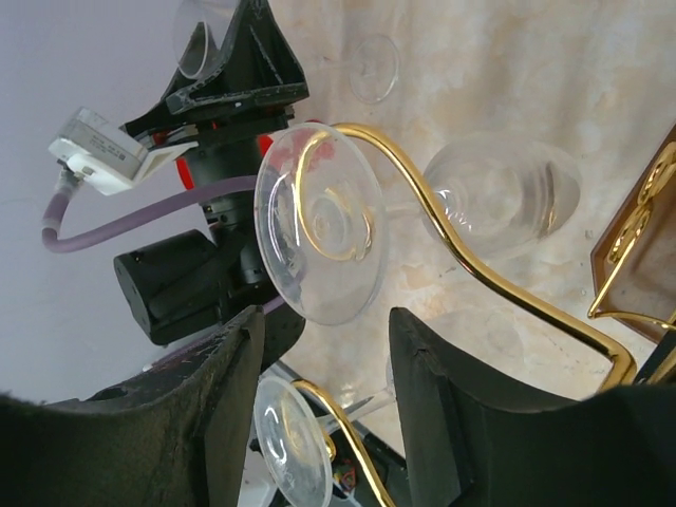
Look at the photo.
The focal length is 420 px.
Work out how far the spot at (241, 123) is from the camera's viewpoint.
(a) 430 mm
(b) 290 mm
b

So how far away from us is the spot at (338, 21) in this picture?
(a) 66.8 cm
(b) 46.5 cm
b

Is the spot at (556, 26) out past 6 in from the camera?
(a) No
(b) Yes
b

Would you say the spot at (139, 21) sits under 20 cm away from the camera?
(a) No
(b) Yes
a

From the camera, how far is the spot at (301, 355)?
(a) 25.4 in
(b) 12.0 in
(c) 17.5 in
a

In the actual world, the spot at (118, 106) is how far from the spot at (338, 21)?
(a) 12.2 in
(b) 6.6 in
a

